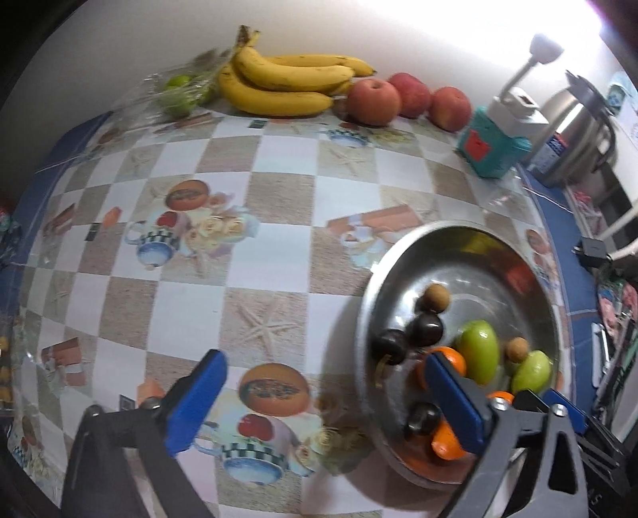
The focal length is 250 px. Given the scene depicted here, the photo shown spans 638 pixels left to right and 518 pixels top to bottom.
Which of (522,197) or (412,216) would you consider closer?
(412,216)

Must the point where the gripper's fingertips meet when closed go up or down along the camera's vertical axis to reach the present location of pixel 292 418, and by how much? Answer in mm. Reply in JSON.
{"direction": "down", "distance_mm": 65}

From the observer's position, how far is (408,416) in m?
0.164

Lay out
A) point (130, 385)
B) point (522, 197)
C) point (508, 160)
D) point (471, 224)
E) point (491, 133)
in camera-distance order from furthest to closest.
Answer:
point (522, 197), point (508, 160), point (491, 133), point (471, 224), point (130, 385)

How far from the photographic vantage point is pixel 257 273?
194mm

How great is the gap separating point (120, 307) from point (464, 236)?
0.328 metres

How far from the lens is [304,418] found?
0.519 feet

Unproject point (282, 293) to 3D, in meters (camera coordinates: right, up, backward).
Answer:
(-0.032, -0.010, -0.191)

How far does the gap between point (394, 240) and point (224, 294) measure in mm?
157

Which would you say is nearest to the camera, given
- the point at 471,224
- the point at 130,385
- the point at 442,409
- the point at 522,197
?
the point at 442,409

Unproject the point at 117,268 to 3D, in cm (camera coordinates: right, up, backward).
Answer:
(-20.4, 1.2, -17.9)

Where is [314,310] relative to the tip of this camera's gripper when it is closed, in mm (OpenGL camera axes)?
(-6, 12, -58)

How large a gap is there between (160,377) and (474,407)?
0.676ft

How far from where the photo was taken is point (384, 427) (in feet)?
0.459

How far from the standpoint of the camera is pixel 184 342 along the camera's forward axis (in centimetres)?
16.7

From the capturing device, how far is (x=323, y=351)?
0.584 ft

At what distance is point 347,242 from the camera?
0.698 ft

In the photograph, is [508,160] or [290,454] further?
[508,160]

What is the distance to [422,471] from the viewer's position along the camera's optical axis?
0.126 meters

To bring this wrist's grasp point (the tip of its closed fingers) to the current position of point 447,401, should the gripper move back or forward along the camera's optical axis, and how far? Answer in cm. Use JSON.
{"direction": "back", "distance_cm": 4.8}

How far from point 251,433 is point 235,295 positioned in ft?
0.354

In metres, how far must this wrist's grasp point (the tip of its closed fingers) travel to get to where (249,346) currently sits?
0.071

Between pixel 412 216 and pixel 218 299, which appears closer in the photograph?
pixel 218 299

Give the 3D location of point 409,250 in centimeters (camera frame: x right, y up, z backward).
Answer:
(6.7, 2.4, -18.2)

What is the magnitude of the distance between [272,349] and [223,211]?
13.5 cm

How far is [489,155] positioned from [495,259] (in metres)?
0.158

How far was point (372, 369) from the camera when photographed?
0.158 metres
